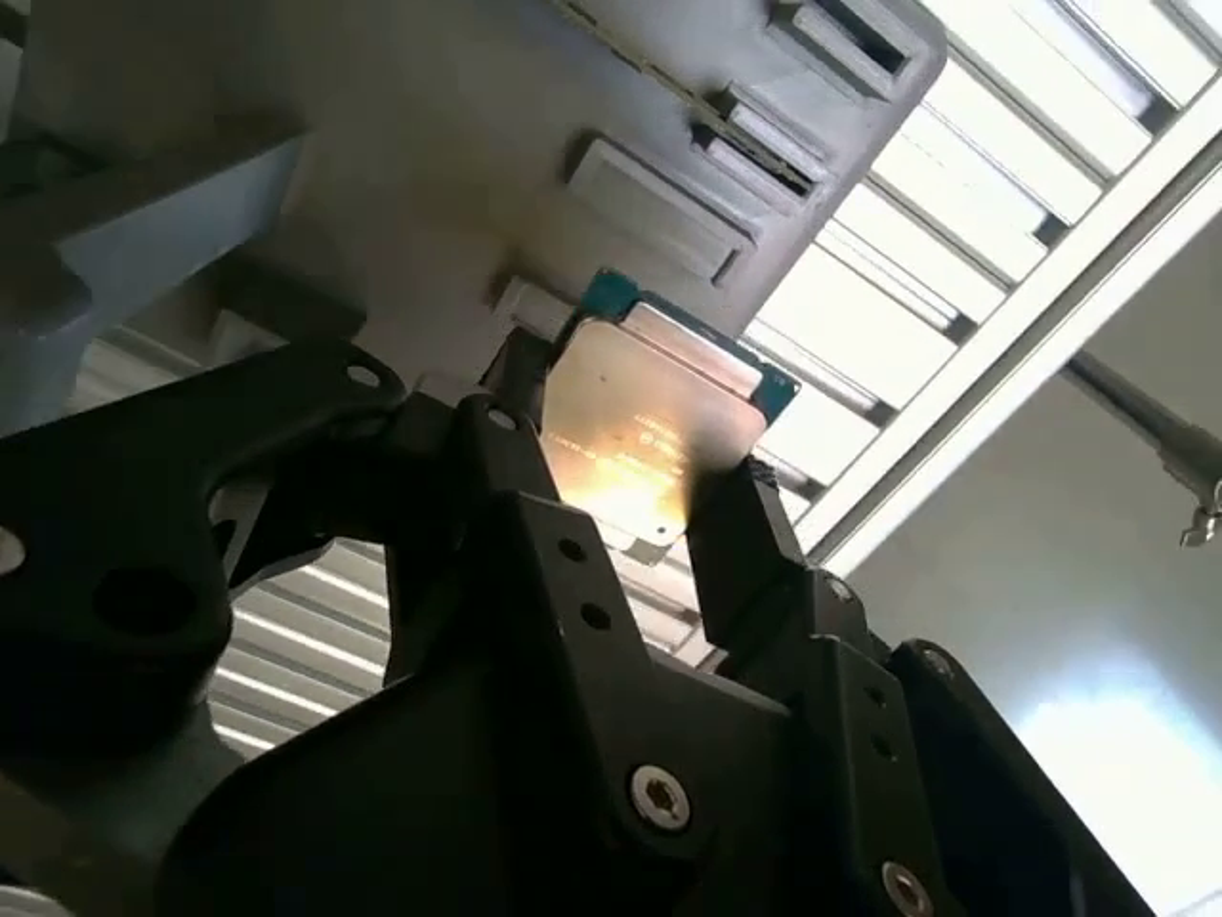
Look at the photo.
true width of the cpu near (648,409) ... 3.8 centimetres
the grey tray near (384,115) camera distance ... 21.6 centimetres
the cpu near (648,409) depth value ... 13.7 centimetres
